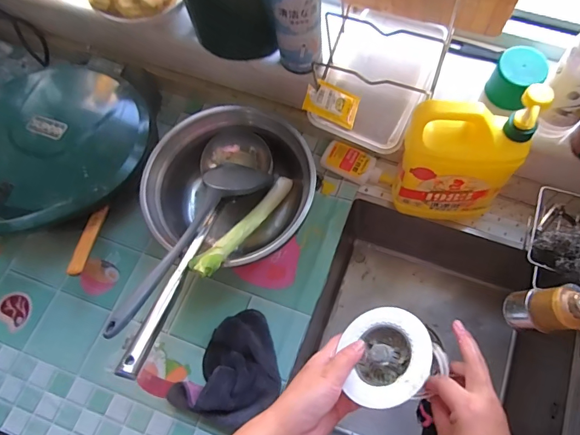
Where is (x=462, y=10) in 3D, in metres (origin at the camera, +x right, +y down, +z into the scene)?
(0.220, -0.264, 0.505)

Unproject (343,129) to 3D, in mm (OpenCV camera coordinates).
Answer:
(77, -126, 585)

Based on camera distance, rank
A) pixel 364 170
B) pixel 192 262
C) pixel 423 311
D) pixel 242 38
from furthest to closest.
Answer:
pixel 423 311, pixel 364 170, pixel 242 38, pixel 192 262

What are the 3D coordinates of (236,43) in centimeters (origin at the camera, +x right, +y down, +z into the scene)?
(-7.8, -26.3, 63.1)

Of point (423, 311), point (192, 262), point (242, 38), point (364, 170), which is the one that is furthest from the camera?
point (423, 311)

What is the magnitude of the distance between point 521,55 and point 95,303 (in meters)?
0.75

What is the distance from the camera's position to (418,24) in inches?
24.99

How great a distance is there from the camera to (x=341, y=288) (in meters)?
0.87

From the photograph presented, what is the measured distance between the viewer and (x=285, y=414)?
41.1 centimetres

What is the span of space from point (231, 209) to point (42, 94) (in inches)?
17.15

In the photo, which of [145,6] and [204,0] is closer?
[204,0]

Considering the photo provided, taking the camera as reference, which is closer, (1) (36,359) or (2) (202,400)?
(2) (202,400)

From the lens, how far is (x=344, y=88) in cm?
61.2

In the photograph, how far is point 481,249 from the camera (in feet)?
2.67

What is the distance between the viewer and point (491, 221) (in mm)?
663

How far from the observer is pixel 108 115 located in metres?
0.70

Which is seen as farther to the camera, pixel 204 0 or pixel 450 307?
pixel 450 307

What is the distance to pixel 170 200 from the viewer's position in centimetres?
66.9

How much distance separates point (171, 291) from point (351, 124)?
335 mm

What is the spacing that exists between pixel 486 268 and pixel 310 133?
0.45m

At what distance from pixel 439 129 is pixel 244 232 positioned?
30.3 centimetres

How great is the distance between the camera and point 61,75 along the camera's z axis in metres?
0.84

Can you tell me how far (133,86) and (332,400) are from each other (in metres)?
0.62
